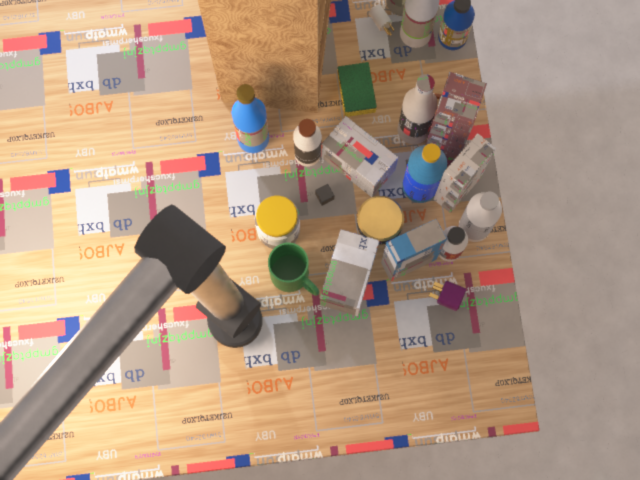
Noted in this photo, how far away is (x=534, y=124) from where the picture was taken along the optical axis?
2762 mm

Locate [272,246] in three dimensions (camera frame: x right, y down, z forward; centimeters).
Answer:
(-8.6, 1.2, 191.6)

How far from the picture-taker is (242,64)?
71.52 inches

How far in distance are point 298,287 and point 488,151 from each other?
41.2 cm

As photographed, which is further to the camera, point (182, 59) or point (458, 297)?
point (182, 59)

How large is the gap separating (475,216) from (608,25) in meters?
1.244

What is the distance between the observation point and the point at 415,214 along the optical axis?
1958 mm

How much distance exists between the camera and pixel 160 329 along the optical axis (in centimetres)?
190.6

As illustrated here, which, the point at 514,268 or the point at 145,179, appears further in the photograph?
the point at 514,268

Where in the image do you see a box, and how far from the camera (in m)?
[358, 156], 1.900 m

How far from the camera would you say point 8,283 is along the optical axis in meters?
1.925

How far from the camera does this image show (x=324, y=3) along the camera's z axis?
183.0 cm

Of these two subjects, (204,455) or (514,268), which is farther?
(514,268)

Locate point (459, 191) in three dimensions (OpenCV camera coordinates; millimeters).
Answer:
(239, -83, 1824)

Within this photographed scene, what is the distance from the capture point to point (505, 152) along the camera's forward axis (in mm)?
2744

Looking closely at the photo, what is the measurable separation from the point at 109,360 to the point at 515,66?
1830 mm

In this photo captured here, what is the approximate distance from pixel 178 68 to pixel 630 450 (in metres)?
1.424

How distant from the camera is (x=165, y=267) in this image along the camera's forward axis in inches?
48.59
